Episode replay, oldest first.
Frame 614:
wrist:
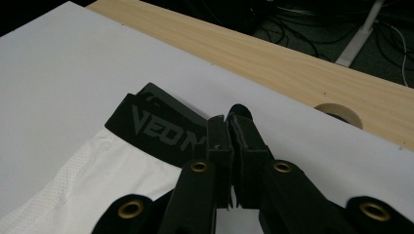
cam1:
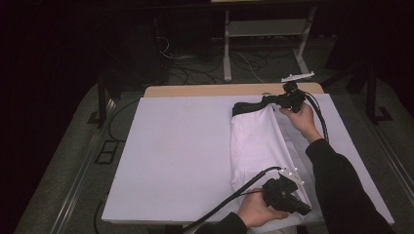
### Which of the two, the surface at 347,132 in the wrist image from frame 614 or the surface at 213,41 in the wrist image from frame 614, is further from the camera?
The surface at 213,41 in the wrist image from frame 614.

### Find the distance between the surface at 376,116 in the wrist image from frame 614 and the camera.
Approx. 0.210 metres.

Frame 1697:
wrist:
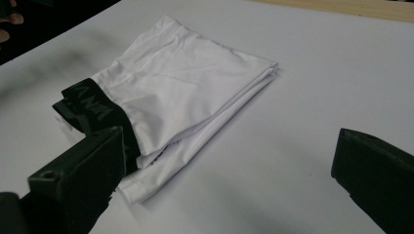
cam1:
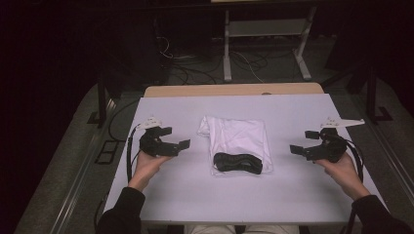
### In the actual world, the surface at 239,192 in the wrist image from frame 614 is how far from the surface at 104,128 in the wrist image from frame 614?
Approx. 0.188 metres.

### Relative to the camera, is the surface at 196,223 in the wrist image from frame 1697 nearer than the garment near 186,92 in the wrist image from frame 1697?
Yep.

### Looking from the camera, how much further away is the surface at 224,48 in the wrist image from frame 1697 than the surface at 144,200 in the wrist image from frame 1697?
Approx. 0.117 metres.

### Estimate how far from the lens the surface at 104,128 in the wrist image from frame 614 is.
Approx. 0.224 metres.

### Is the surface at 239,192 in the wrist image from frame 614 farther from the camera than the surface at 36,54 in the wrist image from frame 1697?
Nope.

